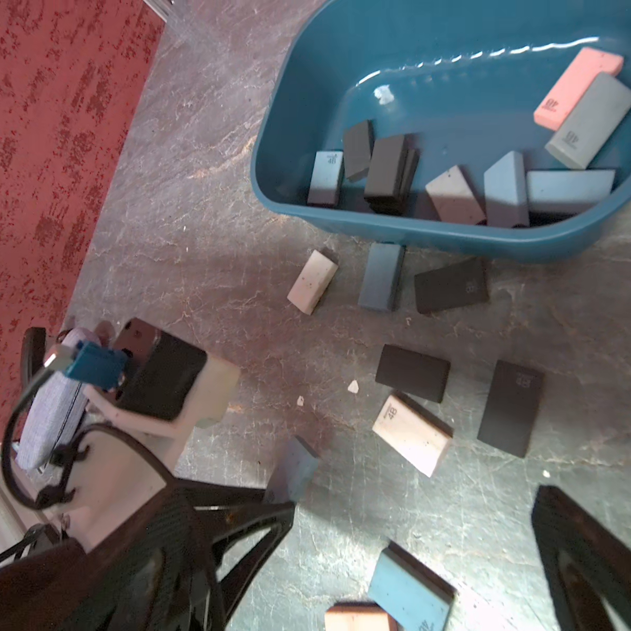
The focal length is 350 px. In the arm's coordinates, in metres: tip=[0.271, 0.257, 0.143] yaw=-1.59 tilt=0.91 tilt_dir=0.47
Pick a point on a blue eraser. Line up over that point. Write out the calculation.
Blue eraser: at (411, 597)
Spot straight below the gripper: (479, 469)
Offset right in the picture ≈ -0.040 m
Offset up in the picture ≈ -0.062 m
Picture right, in the arm's axes = (cos(yaw), sin(yaw)) = (cos(-1.59), sin(-1.59)) = (-0.019, -1.000)
Picture up, in the arm's axes = (-sin(yaw), cos(yaw)) = (1.000, -0.019)
Move = offset right × picture right + offset up × picture up = -0.040 × (-0.019, -1.000) + (-0.062) × (1.000, -0.019) = (-0.061, 0.041) m
New position = tip + move = (0.271, 0.257) + (-0.061, 0.041) = (0.210, 0.298) m
Distance to move = √((-0.061)² + 0.041²) = 0.073 m
Lined up before the move (within 0.02 m)? 0.073 ≥ 0.02, so no
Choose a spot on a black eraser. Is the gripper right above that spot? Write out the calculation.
Black eraser: at (415, 373)
Spot straight below the gripper: (479, 469)
Offset right in the picture ≈ -0.031 m
Offset up in the picture ≈ 0.052 m
Picture right, in the arm's axes = (cos(yaw), sin(yaw)) = (cos(-1.59), sin(-1.59)) = (-0.019, -1.000)
Picture up, in the arm's axes = (-sin(yaw), cos(yaw)) = (1.000, -0.019)
Move = offset right × picture right + offset up × picture up = -0.031 × (-0.019, -1.000) + 0.052 × (1.000, -0.019) = (0.053, 0.030) m
New position = tip + move = (0.271, 0.257) + (0.053, 0.030) = (0.324, 0.287) m
Distance to move = √(0.053² + 0.030²) = 0.061 m
Lined up (within 0.02 m)? 0.061 ≥ 0.02, so no
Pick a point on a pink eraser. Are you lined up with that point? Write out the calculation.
Pink eraser: at (593, 62)
Spot straight below the gripper: (479, 469)
Offset right in the picture ≈ 0.092 m
Offset up in the picture ≈ 0.214 m
Picture right, in the arm's axes = (cos(yaw), sin(yaw)) = (cos(-1.59), sin(-1.59)) = (-0.019, -1.000)
Picture up, in the arm's axes = (-sin(yaw), cos(yaw)) = (1.000, -0.019)
Move = offset right × picture right + offset up × picture up = 0.092 × (-0.019, -1.000) + 0.214 × (1.000, -0.019) = (0.212, -0.096) m
New position = tip + move = (0.271, 0.257) + (0.212, -0.096) = (0.483, 0.161) m
Distance to move = √(0.212² + (-0.096)²) = 0.233 m
Lined up (within 0.02 m)? 0.233 ≥ 0.02, so no
